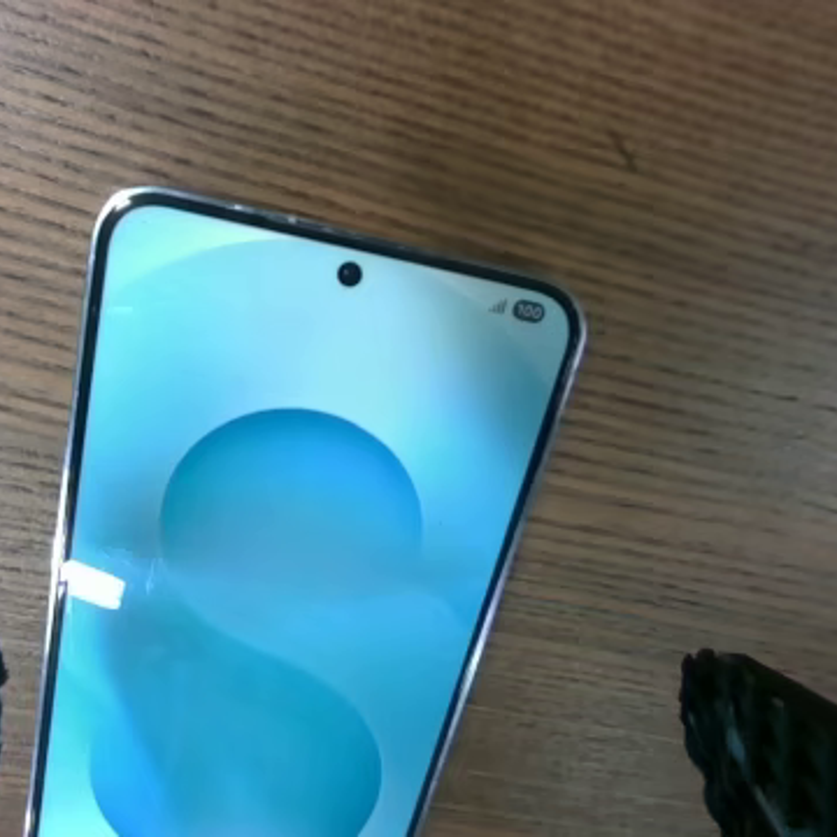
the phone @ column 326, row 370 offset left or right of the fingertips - 0.4 cm to the left
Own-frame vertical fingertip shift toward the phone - up
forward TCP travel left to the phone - 3.0 cm
